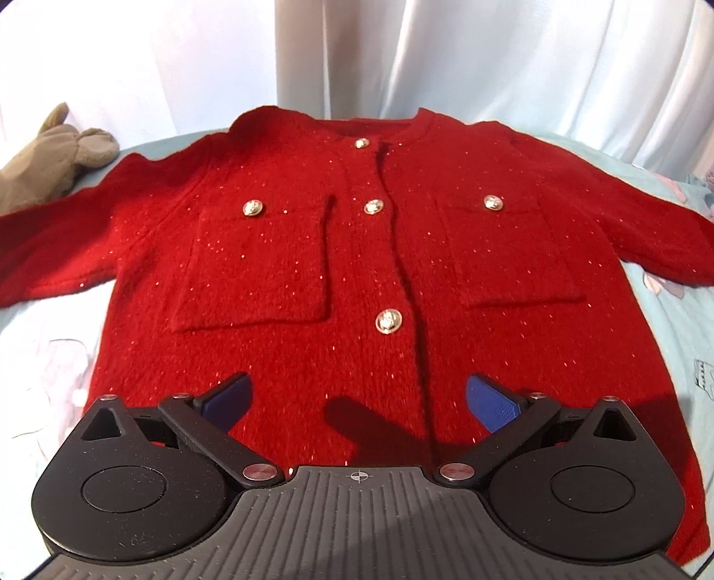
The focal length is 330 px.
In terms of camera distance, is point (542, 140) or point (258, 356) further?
point (542, 140)

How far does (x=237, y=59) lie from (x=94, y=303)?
0.35 metres

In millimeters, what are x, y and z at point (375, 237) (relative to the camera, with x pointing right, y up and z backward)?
(13, 46, -258)

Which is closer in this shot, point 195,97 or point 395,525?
point 395,525

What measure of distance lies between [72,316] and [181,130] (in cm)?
34.1

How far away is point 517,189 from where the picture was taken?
298mm

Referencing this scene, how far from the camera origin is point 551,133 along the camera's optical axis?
0.44 m

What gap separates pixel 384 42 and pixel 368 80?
64 millimetres

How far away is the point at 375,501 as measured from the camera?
0.05 metres

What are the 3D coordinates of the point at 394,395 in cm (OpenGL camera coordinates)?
(2.0, -5.7, -18.6)

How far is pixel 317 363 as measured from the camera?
20.0cm

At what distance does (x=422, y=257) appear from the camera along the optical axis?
0.25m

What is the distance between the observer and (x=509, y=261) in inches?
9.76

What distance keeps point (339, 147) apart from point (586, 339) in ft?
0.99

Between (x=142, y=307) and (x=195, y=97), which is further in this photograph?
(x=195, y=97)

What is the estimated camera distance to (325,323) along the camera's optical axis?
0.22 meters

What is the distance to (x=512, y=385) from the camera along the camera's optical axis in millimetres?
189

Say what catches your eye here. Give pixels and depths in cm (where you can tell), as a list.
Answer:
- tan soft toy (49, 156)
- cardigan (357, 268): 24.3 cm
